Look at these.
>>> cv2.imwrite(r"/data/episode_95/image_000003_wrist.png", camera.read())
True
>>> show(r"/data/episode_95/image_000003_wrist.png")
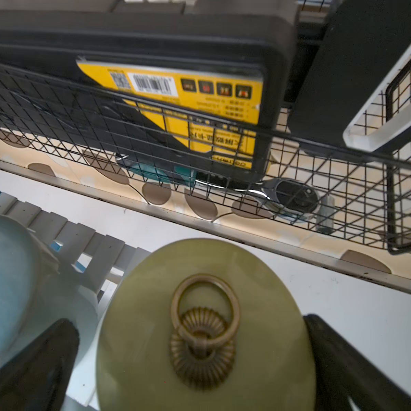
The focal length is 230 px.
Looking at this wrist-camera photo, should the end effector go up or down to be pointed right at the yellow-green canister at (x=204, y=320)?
up
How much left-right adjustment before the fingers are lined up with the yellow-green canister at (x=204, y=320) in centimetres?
right 0.6 centimeters
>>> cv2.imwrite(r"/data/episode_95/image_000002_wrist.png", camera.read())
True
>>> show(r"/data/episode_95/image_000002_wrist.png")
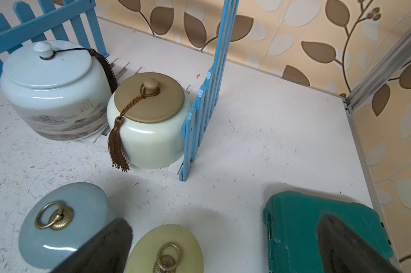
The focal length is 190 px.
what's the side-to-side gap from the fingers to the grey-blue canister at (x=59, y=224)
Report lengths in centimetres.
left 16.6 centimeters
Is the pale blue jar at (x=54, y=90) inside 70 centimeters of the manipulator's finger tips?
yes
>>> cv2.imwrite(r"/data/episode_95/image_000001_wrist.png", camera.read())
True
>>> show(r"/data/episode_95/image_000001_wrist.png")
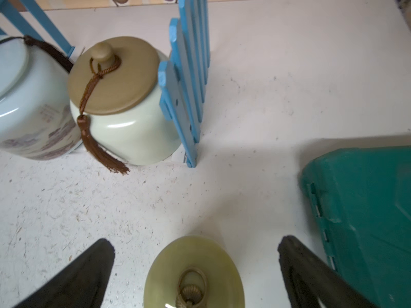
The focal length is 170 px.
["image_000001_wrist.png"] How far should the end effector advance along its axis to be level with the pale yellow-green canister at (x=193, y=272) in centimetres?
1.8 centimeters
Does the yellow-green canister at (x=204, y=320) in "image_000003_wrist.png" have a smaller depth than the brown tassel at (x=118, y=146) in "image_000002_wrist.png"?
yes
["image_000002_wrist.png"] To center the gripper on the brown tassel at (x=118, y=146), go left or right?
left
